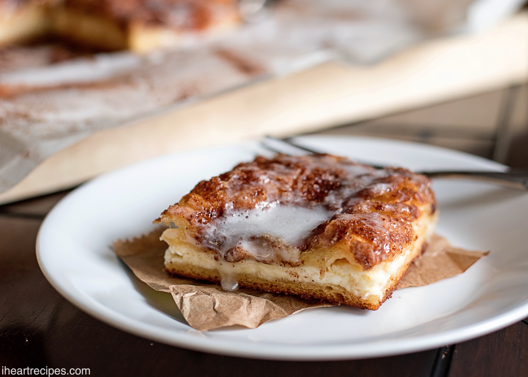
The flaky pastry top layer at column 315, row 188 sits 289mm from the camera.
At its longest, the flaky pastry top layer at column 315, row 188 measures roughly 97mm.
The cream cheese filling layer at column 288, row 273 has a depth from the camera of 264mm.
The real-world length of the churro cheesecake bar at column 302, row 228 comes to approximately 96mm.
